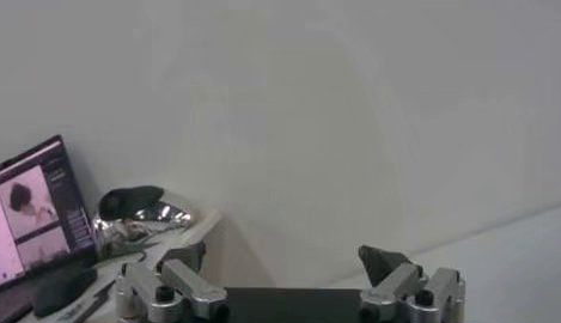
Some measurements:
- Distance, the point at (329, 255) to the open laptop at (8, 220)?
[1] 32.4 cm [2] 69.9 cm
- [2]
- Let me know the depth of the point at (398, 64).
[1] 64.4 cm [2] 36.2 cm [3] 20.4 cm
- [1]
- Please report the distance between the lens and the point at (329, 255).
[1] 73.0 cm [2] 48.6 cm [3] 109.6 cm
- [1]
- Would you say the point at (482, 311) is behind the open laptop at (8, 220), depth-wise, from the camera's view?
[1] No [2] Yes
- [1]
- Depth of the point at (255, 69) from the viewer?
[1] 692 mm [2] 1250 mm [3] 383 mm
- [1]
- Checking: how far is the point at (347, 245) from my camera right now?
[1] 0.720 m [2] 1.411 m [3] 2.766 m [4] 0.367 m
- [1]
